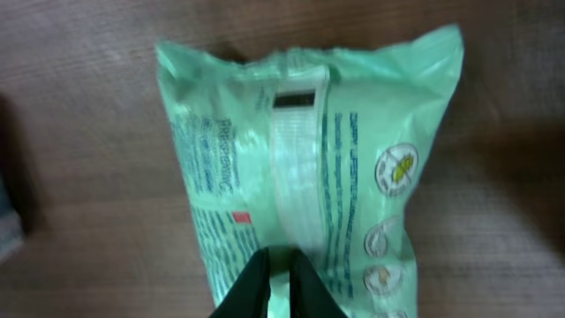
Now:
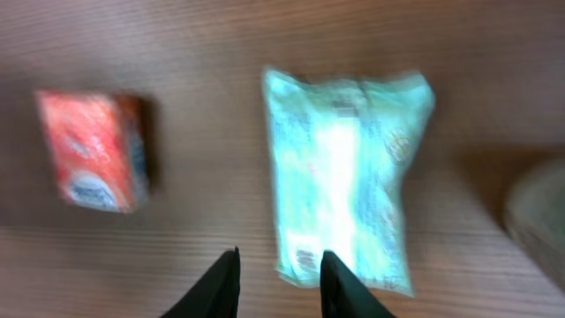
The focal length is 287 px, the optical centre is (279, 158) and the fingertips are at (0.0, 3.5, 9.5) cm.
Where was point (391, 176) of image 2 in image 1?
[380, 216]
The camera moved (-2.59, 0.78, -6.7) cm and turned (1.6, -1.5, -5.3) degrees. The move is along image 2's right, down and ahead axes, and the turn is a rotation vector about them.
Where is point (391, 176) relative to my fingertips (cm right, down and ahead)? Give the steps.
Match in image 1: (380, 216)
Lens distortion: small
Corrected for the turn = (380, 216) rotated by (-1.6, 1.5, 5.3) degrees = (383, 235)
Parallax in y = 235 - 176 = 59 px
Pixels from centre = 235 - 158 = 77 px
Depth = (focal length * move down - pixels from centre * move ahead) / parallax = (287 * 0.78 - 77 * (-6.7)) / 59 = (223.86 - (-515.9)) / 59 = 739.76 / 59 = 12.5 cm
Right of the camera = (x - centre x) * depth / focal length = (391 - 279) * 12.5 / 287 = 4.9 cm
Down from the camera = (y - centre y) * depth / focal length = (176 - 158) * 12.5 / 287 = 0.8 cm
From the fingertips = (right, down, depth) - fingertips = (4.9, 0.8, 12.5) - (0.0, 3.5, 9.5) = (4.9, -2.7, 3.0) cm
Between the fingers? no
